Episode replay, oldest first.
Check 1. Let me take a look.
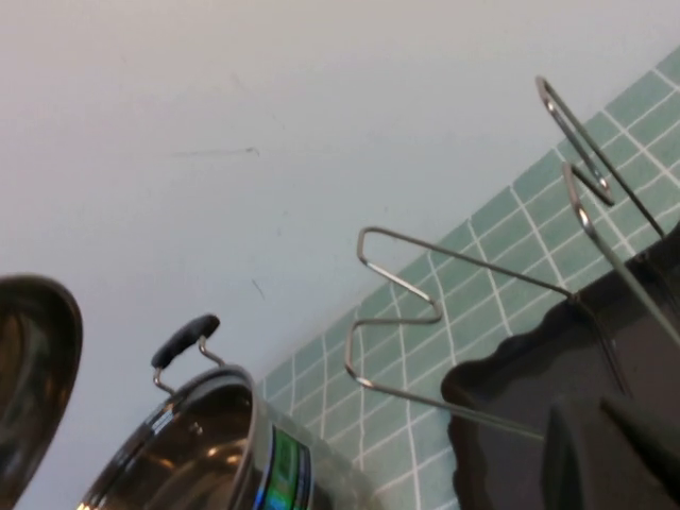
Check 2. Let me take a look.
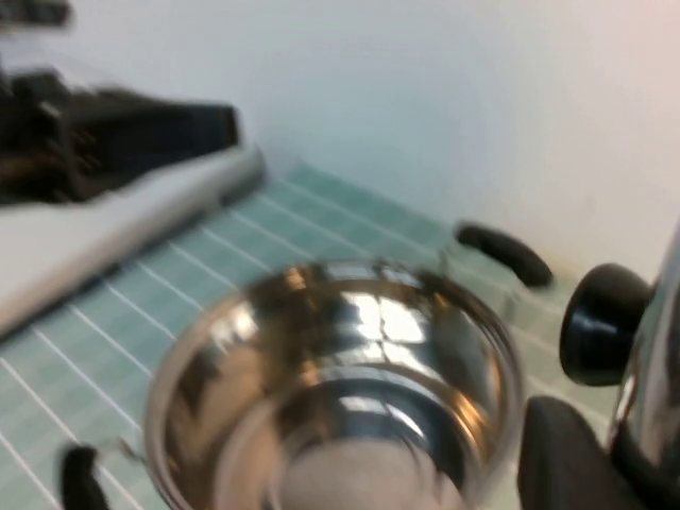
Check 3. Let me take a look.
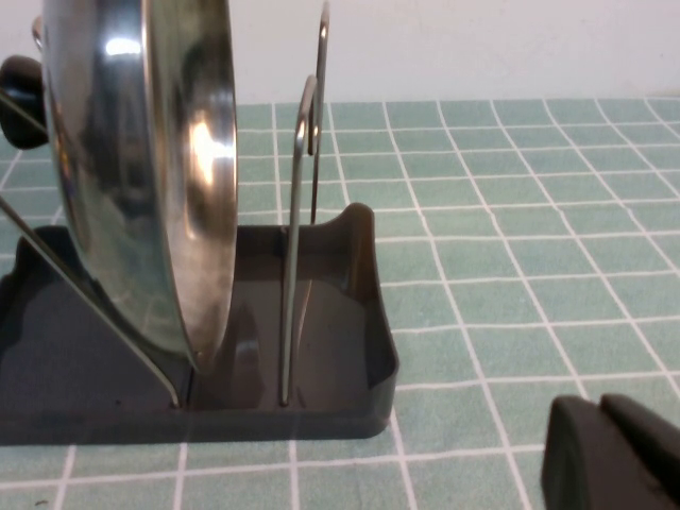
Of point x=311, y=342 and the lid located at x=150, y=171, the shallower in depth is the lid located at x=150, y=171.
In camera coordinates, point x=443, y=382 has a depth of 0.350 meters.
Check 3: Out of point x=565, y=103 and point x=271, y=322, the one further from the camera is point x=565, y=103.
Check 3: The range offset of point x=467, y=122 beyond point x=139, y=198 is 0.421 meters.
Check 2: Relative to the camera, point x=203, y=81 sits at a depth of 0.889 meters.
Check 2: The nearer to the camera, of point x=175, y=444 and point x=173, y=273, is point x=175, y=444.
